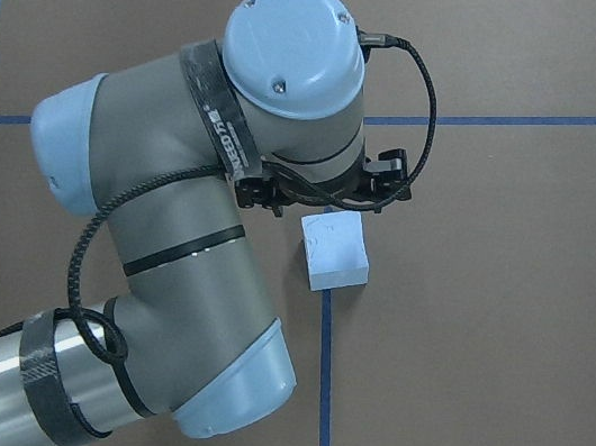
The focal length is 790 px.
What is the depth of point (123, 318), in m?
0.45
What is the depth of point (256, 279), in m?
0.47
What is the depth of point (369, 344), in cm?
80.6
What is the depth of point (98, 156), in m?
0.44
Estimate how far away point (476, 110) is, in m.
0.90
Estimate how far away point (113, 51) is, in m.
0.93
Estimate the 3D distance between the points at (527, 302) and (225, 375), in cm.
46.4
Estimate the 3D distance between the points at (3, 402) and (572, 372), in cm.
55.5
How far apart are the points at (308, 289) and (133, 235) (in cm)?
39.6
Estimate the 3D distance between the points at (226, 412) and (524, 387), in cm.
43.5
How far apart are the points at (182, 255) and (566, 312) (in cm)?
50.6
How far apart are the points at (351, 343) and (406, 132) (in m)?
0.25
